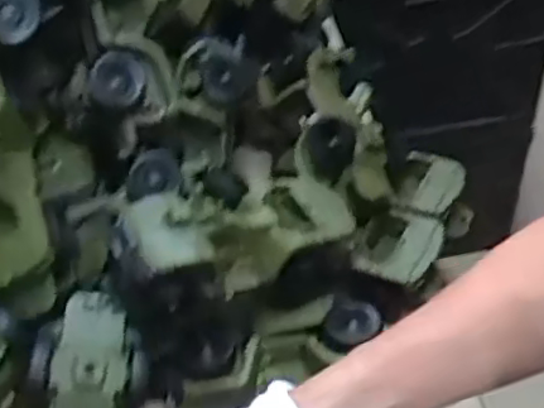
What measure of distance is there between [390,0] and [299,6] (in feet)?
1.265

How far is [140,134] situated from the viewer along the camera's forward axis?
1.972 feet

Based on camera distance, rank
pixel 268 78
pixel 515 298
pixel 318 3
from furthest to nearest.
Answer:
1. pixel 318 3
2. pixel 268 78
3. pixel 515 298

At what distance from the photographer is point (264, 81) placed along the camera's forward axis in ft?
2.261

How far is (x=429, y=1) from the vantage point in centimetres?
117.2

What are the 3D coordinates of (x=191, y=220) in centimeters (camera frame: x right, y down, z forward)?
(-5.6, 1.2, 51.1)

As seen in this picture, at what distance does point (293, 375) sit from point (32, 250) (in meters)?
0.215

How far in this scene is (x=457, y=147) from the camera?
135.7 centimetres

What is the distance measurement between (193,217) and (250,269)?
0.231 feet

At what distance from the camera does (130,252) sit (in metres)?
0.492

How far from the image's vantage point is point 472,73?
1.279m

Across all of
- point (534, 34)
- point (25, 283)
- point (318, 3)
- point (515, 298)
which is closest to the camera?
point (515, 298)

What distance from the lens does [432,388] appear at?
392 millimetres

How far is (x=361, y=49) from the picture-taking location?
1.187 metres

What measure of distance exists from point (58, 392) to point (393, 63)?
2.948 feet

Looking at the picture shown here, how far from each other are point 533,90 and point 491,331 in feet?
3.388

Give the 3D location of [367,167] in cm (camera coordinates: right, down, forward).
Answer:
(8.1, -3.1, 62.0)

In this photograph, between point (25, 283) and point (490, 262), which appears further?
point (25, 283)

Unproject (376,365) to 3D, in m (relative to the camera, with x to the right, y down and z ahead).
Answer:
(0.056, 0.087, 0.390)

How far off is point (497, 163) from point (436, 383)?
3.466ft

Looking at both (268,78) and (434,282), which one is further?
(268,78)

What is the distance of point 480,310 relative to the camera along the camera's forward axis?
1.256ft

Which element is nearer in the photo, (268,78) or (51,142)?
(51,142)
